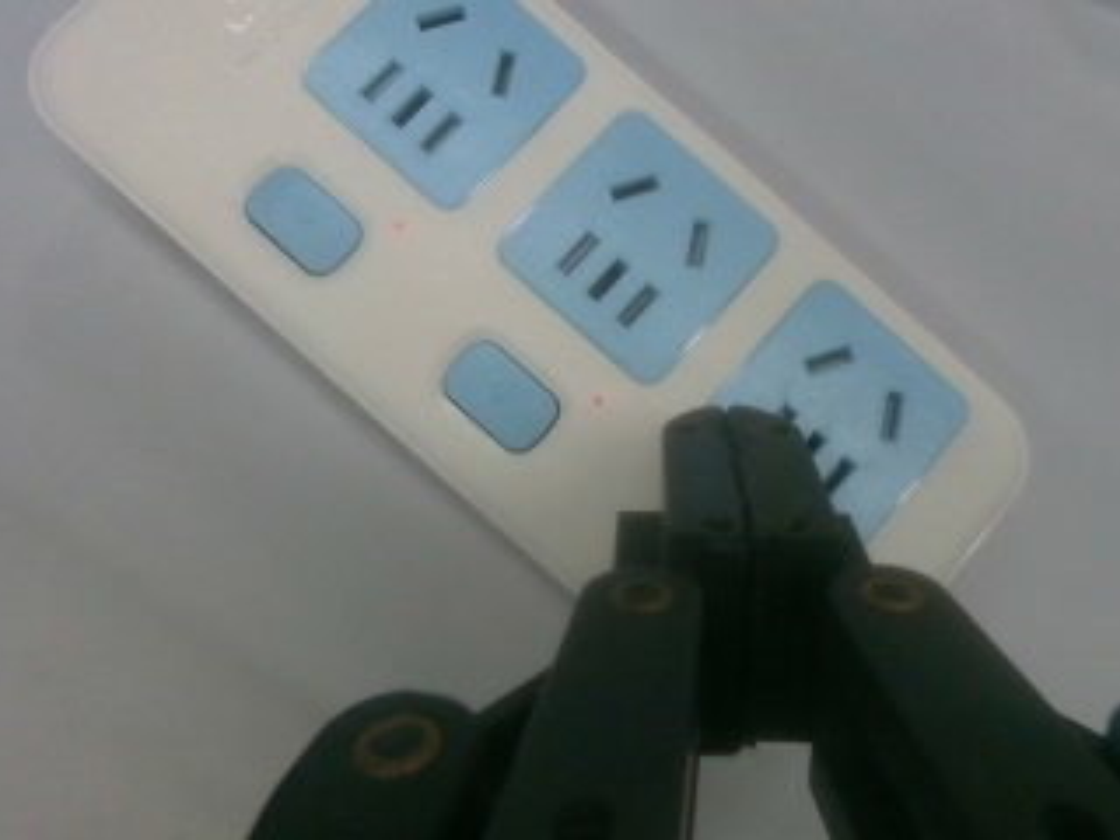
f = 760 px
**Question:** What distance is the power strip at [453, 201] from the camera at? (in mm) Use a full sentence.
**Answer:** The estimated depth of the power strip at [453, 201] from the camera is 120mm.

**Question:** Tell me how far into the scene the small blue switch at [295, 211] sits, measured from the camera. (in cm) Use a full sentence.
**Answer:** The small blue switch at [295, 211] appears at a camera distance of 11.8cm.

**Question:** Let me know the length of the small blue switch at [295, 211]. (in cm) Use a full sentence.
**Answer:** At its longest, the small blue switch at [295, 211] measures roughly 1.8cm.

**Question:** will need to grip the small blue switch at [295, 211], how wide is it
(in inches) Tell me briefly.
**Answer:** Width-wise, the small blue switch at [295, 211] comes in at 0.4in.

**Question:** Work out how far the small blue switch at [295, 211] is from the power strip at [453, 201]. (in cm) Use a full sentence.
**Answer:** In the real scene, the small blue switch at [295, 211] and the power strip at [453, 201] are separated by 2.4cm, point to point.

